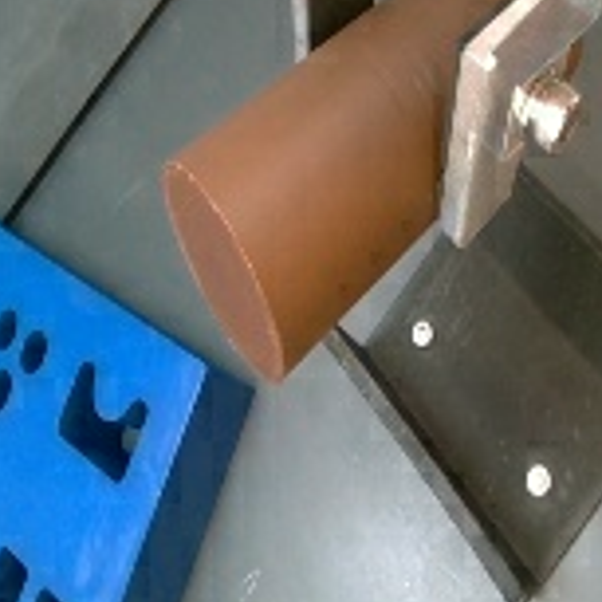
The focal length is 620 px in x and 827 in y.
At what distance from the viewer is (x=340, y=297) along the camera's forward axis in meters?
0.13

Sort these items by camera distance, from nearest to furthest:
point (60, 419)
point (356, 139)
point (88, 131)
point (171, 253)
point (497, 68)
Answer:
point (497, 68) < point (356, 139) < point (60, 419) < point (171, 253) < point (88, 131)

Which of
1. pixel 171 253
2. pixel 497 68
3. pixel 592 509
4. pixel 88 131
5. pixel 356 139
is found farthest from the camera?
pixel 88 131

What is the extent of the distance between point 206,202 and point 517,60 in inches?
2.40

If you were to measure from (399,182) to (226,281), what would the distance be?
0.04 meters

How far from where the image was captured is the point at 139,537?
0.30 m

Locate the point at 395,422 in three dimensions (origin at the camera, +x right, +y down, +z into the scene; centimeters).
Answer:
(3.9, 3.7, 25.4)

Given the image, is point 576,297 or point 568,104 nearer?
point 568,104

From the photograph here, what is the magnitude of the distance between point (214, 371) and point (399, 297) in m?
0.10

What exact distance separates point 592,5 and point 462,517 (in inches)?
6.56

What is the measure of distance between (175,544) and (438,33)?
25.0cm

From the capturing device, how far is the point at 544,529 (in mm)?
266

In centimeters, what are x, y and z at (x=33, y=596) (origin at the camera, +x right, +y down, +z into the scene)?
(-13.0, 10.8, 32.0)

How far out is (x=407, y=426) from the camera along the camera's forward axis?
9.90 inches

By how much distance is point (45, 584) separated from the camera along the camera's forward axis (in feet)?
1.04

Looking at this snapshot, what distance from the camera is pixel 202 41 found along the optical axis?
16.66 inches

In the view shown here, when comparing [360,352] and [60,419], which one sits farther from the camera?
[60,419]

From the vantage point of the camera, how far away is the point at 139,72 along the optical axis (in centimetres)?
44.1

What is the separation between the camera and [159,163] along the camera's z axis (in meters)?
0.41

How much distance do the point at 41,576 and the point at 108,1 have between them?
28.1 cm

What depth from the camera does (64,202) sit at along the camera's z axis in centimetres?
44.2

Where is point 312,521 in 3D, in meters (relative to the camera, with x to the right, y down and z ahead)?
(0.007, 0.084, 0.320)

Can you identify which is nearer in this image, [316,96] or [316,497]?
[316,96]
